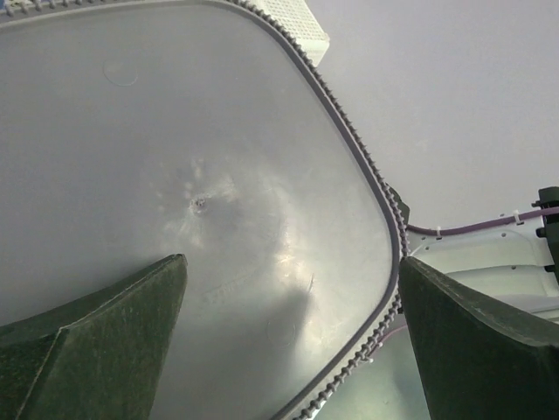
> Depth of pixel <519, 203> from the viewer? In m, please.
0.738 meters
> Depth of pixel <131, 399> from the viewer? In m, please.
0.105 meters
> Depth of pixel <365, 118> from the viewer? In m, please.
0.864 meters
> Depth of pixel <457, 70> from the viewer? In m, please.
0.719 meters
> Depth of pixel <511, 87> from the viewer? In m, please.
0.677 meters
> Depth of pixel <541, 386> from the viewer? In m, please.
0.061 meters
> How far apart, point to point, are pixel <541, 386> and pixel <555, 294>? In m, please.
0.479 meters
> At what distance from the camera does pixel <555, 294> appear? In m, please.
0.434 meters
